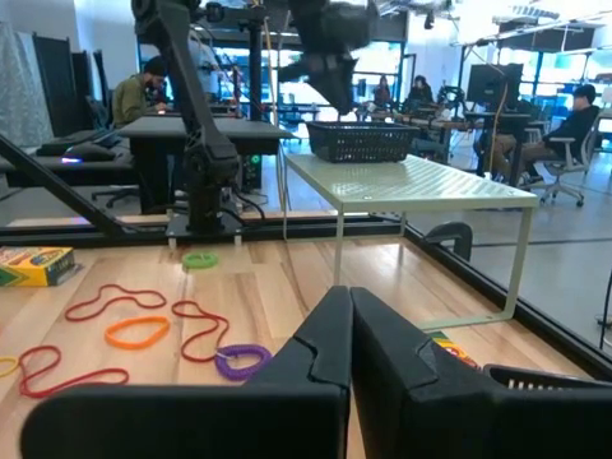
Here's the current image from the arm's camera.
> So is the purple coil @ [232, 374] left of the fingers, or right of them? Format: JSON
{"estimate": "left"}
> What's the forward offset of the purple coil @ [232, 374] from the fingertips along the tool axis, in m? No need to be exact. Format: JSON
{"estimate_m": 0.21}
